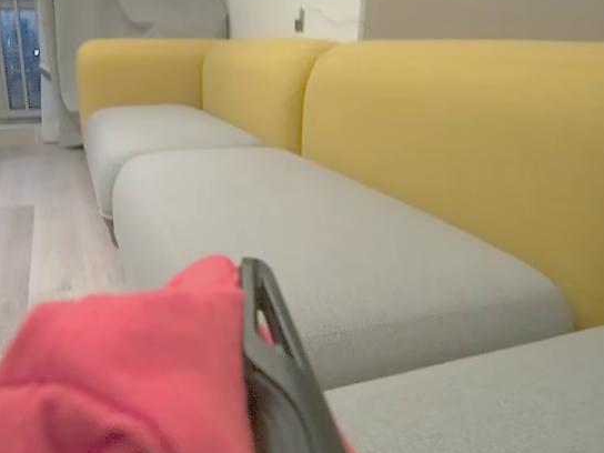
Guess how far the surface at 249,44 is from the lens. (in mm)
2131
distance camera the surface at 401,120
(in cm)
127.2
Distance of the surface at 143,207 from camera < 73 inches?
Yes
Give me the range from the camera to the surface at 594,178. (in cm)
86.7
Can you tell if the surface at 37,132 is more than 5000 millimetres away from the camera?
No
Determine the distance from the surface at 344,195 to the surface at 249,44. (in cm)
119.4
